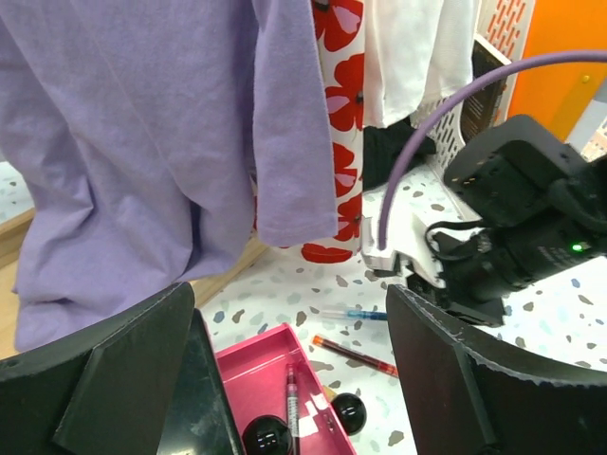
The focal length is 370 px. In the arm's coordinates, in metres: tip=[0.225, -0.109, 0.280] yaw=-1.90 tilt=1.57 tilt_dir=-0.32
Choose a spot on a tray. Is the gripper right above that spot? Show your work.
Tray: at (251, 365)
Spot straight below the gripper: (286, 420)
Error right in the image ≈ -0.032 m
Error up in the image ≈ 0.045 m
Image right, in the arm's axes = (cos(yaw), sin(yaw)) = (cos(-1.90), sin(-1.90)) = (-0.323, -0.946)
Image up, in the arm's axes = (-sin(yaw), cos(yaw)) = (0.946, -0.323)
Move = error right × image right + error up × image up = -0.032 × (-0.323, -0.946) + 0.045 × (0.946, -0.323) = (0.053, 0.016) m
New position = tip + move = (0.225, -0.109) + (0.053, 0.016) = (0.278, -0.093) m
Distance to move = √(0.053² + 0.016²) = 0.055 m
Lined up (within 0.02 m)? 0.055 ≥ 0.02, so no
